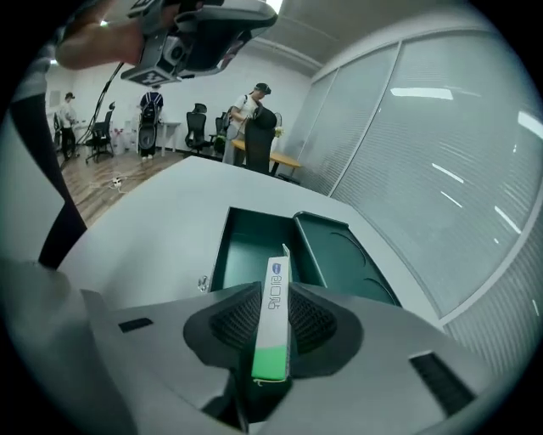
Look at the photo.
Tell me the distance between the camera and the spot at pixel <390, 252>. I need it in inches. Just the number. 19.4
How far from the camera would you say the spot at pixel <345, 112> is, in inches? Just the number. 41.4
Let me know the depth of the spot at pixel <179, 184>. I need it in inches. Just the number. 13.3
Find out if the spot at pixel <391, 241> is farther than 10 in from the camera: yes
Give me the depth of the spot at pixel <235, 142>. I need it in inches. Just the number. 62.3
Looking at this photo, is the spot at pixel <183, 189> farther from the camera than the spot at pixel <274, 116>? no
